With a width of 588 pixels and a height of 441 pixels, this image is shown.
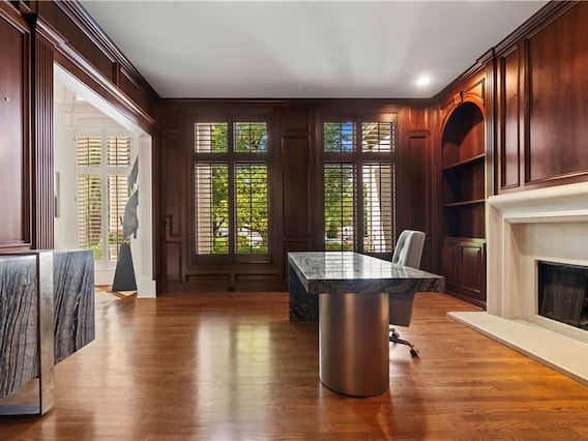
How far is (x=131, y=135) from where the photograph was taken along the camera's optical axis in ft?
17.9

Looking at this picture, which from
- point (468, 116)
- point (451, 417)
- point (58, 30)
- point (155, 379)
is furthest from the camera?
point (468, 116)

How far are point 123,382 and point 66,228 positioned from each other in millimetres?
4395

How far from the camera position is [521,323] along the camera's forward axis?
3190 millimetres

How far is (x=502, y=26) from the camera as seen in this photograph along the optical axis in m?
3.17

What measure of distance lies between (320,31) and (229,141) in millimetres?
2198

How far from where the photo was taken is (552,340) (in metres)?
2.72

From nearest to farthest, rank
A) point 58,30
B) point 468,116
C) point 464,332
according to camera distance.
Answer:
point 58,30
point 464,332
point 468,116

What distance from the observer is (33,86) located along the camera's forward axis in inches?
86.7

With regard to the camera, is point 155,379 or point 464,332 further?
point 464,332

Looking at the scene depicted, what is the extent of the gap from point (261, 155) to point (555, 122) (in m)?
3.36

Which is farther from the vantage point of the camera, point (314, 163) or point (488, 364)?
point (314, 163)

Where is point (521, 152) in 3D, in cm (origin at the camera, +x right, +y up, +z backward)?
(221, 66, -327)

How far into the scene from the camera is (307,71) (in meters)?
3.94

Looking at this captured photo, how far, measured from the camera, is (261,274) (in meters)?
4.82

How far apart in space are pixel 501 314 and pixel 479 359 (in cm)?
124

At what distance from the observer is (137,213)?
5.15 metres

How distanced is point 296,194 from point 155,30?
2.66 m

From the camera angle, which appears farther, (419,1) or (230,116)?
(230,116)

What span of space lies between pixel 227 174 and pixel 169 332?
2.53m

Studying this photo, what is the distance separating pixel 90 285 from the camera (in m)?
2.13

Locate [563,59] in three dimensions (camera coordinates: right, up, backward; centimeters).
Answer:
(224, 134, -281)

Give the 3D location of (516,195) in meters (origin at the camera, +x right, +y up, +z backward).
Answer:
(2.04, 0.23, -3.10)
